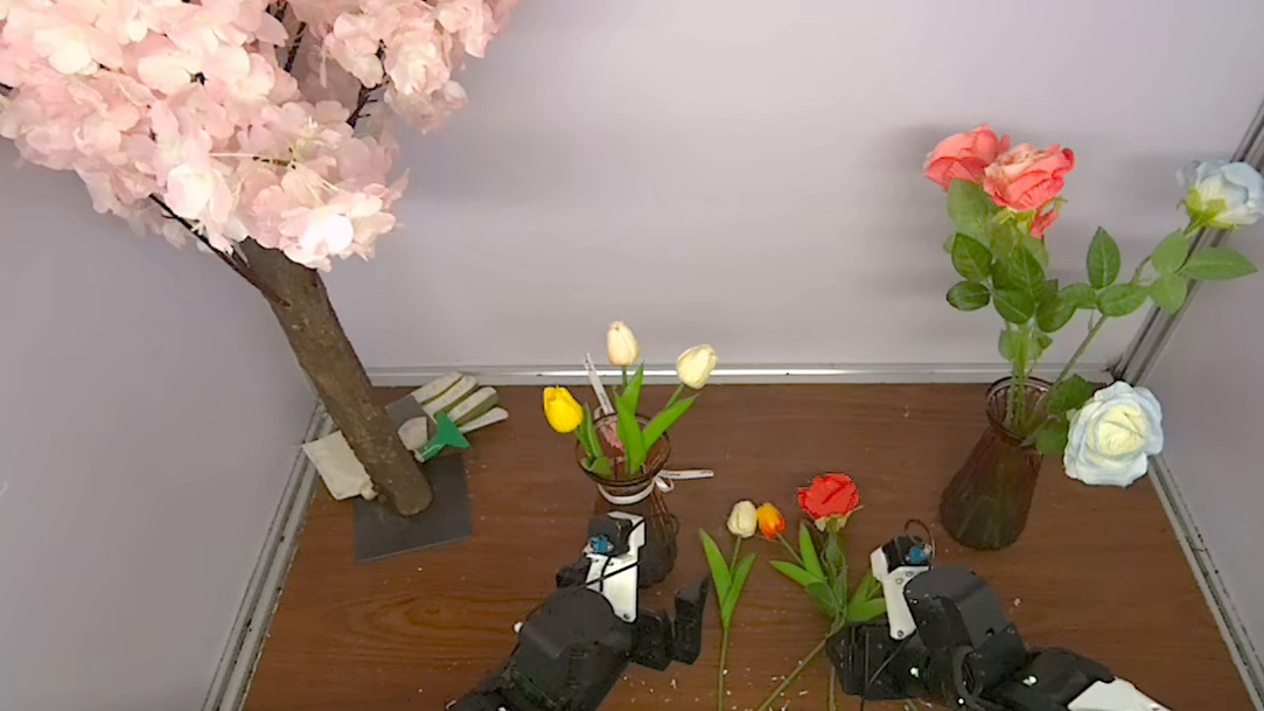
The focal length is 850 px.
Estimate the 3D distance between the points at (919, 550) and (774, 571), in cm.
28.1
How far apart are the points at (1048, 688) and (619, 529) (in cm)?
34.9
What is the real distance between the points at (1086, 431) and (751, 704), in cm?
44.1
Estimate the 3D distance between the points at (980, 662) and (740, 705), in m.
0.33
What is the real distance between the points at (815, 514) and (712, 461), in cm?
16.9
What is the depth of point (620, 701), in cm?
92.4
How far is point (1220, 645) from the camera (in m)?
0.97
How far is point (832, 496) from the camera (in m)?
1.02
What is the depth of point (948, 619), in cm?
66.1
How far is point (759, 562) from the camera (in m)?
1.03
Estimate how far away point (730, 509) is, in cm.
106.0
